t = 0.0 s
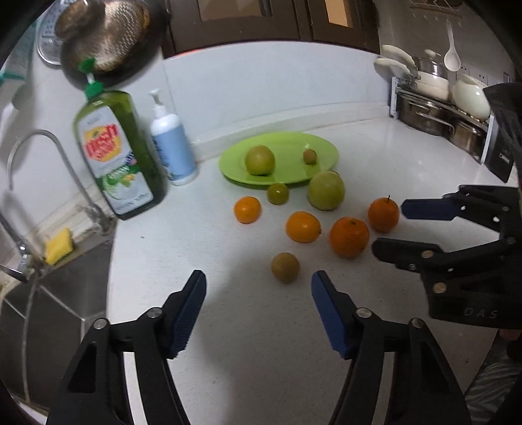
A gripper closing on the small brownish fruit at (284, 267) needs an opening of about 2.9 cm.
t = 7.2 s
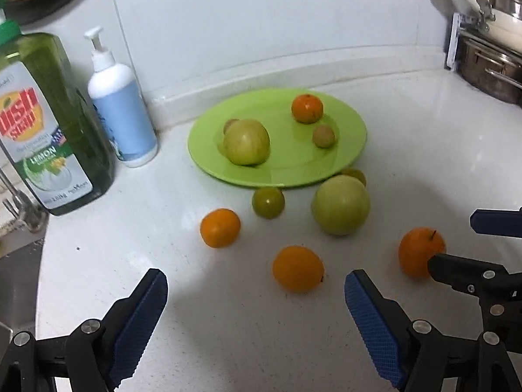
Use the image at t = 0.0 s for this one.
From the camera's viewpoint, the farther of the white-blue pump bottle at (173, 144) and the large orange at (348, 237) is the white-blue pump bottle.
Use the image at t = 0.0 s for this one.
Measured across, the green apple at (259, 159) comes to 4.8 cm.
